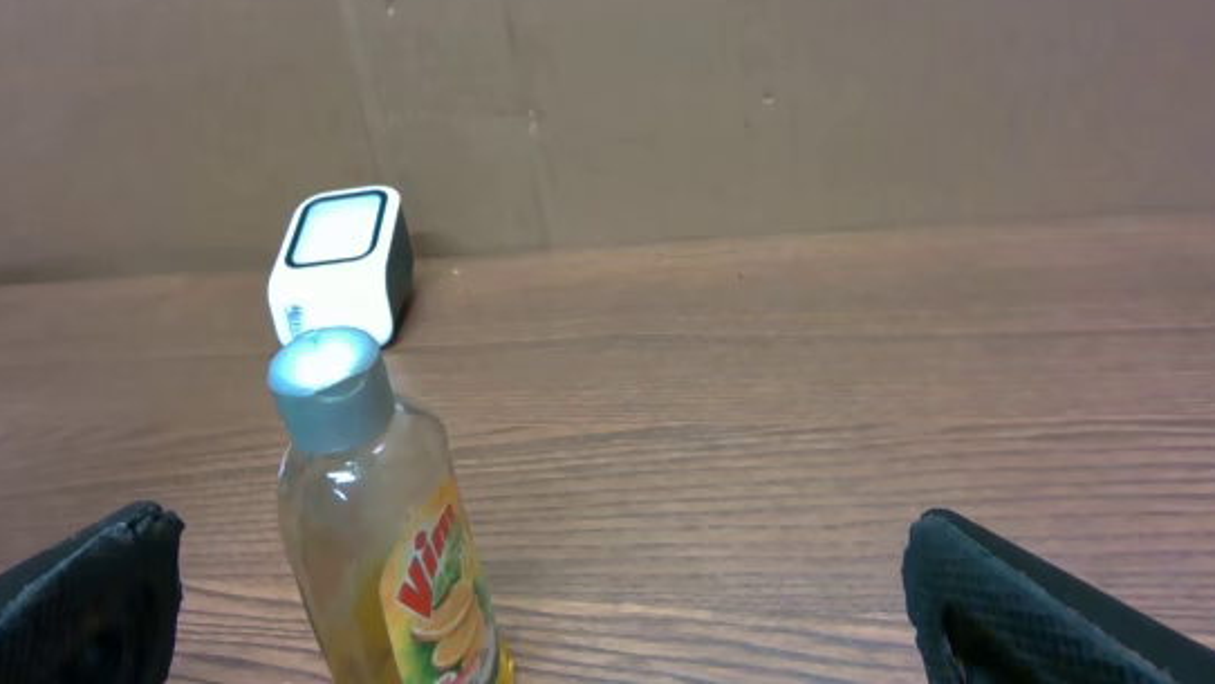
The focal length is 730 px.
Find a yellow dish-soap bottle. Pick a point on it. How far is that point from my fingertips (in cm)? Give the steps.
Where the fingertips would meet: pixel (557, 544), depth ≈ 9.5 cm
Yellow dish-soap bottle: pixel (382, 557), depth ≈ 21.4 cm
Ahead = object depth − fingertip depth = 21.4 − 9.5 = 11.9 cm
Right of the fingertips ≈ -5.2 cm
Down from the fingertips ≈ 4.8 cm
Straight-line distance = √(ahead² + right² + down²) = √(11.9² + (-5.2)² + 4.8²) = 13.8 cm
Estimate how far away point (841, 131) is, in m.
0.566
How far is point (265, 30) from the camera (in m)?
0.623
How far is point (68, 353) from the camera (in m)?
0.621
